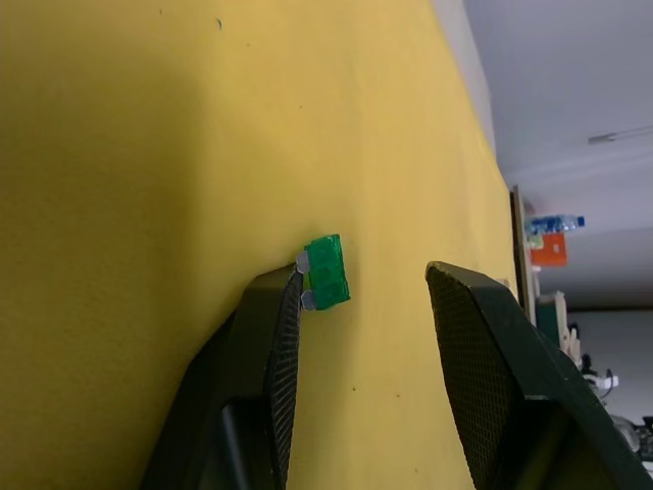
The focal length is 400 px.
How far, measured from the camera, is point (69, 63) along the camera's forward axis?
62mm

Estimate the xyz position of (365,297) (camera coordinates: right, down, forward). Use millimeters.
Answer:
(13, 18, 133)

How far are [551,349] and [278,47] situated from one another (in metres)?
0.094

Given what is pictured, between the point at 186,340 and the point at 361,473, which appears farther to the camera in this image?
the point at 361,473

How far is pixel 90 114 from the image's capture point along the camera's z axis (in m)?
0.064

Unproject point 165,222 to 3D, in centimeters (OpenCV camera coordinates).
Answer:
(-2.9, -0.4, 7.2)

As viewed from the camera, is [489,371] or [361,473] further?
[361,473]

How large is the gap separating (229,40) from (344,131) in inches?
2.19

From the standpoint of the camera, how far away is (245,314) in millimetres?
67

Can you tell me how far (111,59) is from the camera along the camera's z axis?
68 mm

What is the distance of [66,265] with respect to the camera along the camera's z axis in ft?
0.196

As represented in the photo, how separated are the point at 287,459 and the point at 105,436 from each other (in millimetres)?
29

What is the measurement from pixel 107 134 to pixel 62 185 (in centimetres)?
1.1

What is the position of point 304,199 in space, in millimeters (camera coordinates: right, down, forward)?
(-6, -12, 112)

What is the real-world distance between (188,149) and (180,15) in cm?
2.7

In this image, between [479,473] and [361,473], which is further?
[361,473]

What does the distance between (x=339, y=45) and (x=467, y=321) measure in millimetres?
109

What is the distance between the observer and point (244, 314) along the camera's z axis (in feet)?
0.219

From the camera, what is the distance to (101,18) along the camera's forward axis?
2.62 inches

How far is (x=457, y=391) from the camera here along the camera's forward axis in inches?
3.10

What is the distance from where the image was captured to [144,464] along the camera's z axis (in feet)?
0.211
